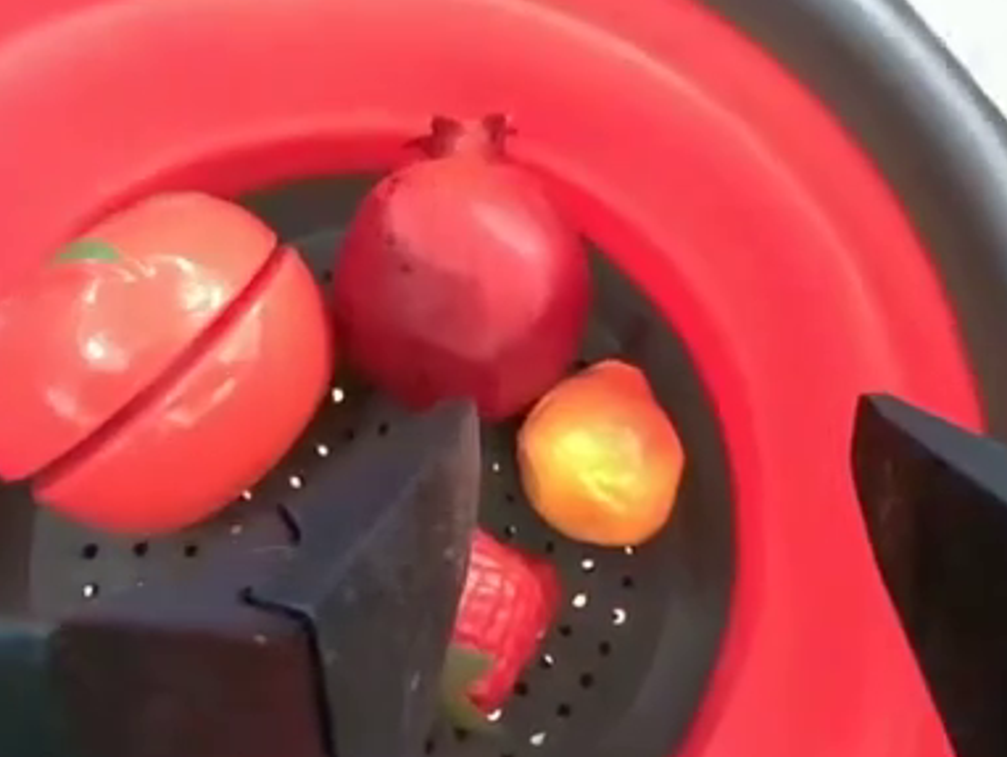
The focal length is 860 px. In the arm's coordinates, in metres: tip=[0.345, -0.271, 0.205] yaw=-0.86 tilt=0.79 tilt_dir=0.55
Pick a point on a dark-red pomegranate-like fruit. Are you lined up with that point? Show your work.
Dark-red pomegranate-like fruit: at (457, 280)
Spot straight below the gripper: (621, 505)
Offset right in the picture ≈ -0.031 m
Offset up in the picture ≈ 0.032 m
Picture right, in the arm's axes = (cos(yaw), sin(yaw)) = (cos(-0.86), sin(-0.86)) = (0.652, -0.758)
Picture up, in the arm's axes = (-sin(yaw), cos(yaw)) = (0.758, 0.652)
Move = offset right × picture right + offset up × picture up = -0.031 × (0.652, -0.758) + 0.032 × (0.758, 0.652) = (0.004, 0.044) m
New position = tip + move = (0.345, -0.271) + (0.004, 0.044) = (0.349, -0.227) m
Length of the move = √(0.004² + 0.044²) = 0.044 m
Lined up (within 0.02 m)? 0.044 ≥ 0.02, so no
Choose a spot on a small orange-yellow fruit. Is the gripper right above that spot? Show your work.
Small orange-yellow fruit: at (602, 454)
Spot straight below the gripper: (621, 505)
Offset right in the picture ≈ -0.003 m
Offset up in the picture ≈ 0.008 m
Picture right, in the arm's axes = (cos(yaw), sin(yaw)) = (cos(-0.86), sin(-0.86)) = (0.652, -0.758)
Picture up, in the arm's axes = (-sin(yaw), cos(yaw)) = (0.758, 0.652)
Move = offset right × picture right + offset up × picture up = -0.003 × (0.652, -0.758) + 0.008 × (0.758, 0.652) = (0.004, 0.007) m
New position = tip + move = (0.345, -0.271) + (0.004, 0.007) = (0.349, -0.264) m
Length of the move = √(0.004² + 0.007²) = 0.008 m
Lined up (within 0.02 m)? 0.008 < 0.02, so yes
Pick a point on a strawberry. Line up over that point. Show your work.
Strawberry: at (491, 613)
Spot straight below the gripper: (621, 505)
Offset right in the picture ≈ -0.021 m
Offset up in the picture ≈ -0.018 m
Picture right, in the arm's axes = (cos(yaw), sin(yaw)) = (cos(-0.86), sin(-0.86)) = (0.652, -0.758)
Picture up, in the arm's axes = (-sin(yaw), cos(yaw)) = (0.758, 0.652)
Move = offset right × picture right + offset up × picture up = -0.021 × (0.652, -0.758) + (-0.018) × (0.758, 0.652) = (-0.027, 0.004) m
New position = tip + move = (0.345, -0.271) + (-0.027, 0.004) = (0.318, -0.267) m
Length of the move = √((-0.027)² + 0.004²) = 0.027 m
Lined up to begin with (within 0.02 m)? 0.027 ≥ 0.02, so no
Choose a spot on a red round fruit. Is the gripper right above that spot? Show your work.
Red round fruit: at (135, 365)
Spot straight below the gripper: (621, 505)
Offset right in the picture ≈ -0.075 m
Offset up in the picture ≈ 0.013 m
Picture right, in the arm's axes = (cos(yaw), sin(yaw)) = (cos(-0.86), sin(-0.86)) = (0.652, -0.758)
Picture up, in the arm's axes = (-sin(yaw), cos(yaw)) = (0.758, 0.652)
Move = offset right × picture right + offset up × picture up = -0.075 × (0.652, -0.758) + 0.013 × (0.758, 0.652) = (-0.039, 0.065) m
New position = tip + move = (0.345, -0.271) + (-0.039, 0.065) = (0.306, -0.206) m
Length of the move = √((-0.039)² + 0.065²) = 0.076 m
Lined up (within 0.02 m)? 0.076 ≥ 0.02, so no
